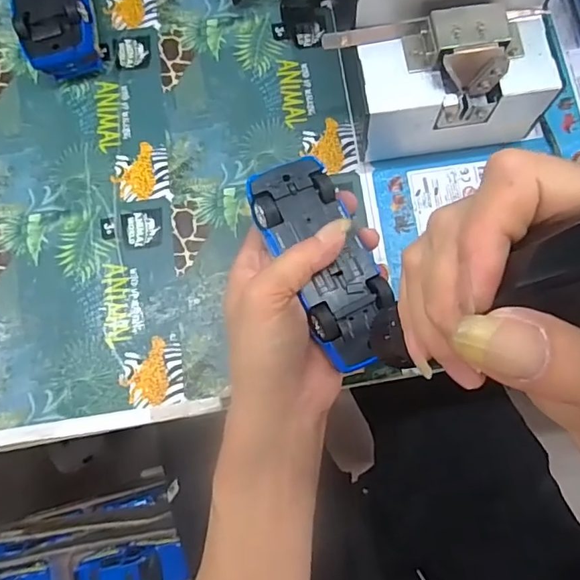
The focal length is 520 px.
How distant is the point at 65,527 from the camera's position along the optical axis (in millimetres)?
742

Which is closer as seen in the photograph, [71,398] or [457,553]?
[71,398]

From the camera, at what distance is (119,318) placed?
0.38 meters

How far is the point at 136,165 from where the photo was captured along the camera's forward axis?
1.304 ft

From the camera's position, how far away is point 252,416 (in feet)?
0.97

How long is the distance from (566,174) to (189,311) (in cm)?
28.2

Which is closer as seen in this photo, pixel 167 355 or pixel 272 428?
pixel 272 428

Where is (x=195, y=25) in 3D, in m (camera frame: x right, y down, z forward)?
(-0.075, -0.215, 0.411)

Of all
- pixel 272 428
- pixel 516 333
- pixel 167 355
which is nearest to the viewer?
pixel 516 333

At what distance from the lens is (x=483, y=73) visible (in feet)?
0.96

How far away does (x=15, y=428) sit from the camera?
0.37 m

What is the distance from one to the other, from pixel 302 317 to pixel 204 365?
0.11m

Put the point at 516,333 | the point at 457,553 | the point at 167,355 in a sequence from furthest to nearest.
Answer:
the point at 457,553 → the point at 167,355 → the point at 516,333

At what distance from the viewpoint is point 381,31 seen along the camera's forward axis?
30.2cm

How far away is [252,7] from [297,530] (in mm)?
381

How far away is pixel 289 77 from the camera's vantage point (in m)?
0.40

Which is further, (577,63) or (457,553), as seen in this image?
(457,553)

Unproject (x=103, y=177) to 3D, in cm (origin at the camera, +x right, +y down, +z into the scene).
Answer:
(-13.6, -8.6, 39.7)

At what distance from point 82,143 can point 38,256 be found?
0.294 feet

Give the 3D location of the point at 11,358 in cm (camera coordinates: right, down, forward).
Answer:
(-18.6, 4.3, 38.4)

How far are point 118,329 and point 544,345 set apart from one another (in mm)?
310

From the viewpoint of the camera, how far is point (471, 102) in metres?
0.31

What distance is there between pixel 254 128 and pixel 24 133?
17.4 cm
